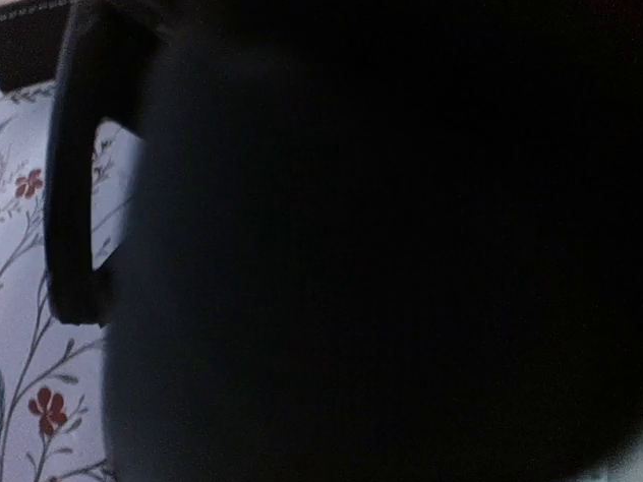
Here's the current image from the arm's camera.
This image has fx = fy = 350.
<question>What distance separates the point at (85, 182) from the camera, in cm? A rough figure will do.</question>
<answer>6cm</answer>
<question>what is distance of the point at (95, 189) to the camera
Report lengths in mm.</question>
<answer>111mm</answer>
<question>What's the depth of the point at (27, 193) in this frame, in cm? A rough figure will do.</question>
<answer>10cm</answer>
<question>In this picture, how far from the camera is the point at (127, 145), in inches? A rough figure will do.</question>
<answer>5in</answer>
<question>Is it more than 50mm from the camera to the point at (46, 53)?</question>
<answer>yep</answer>
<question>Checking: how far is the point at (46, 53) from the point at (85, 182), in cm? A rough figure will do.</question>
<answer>12cm</answer>
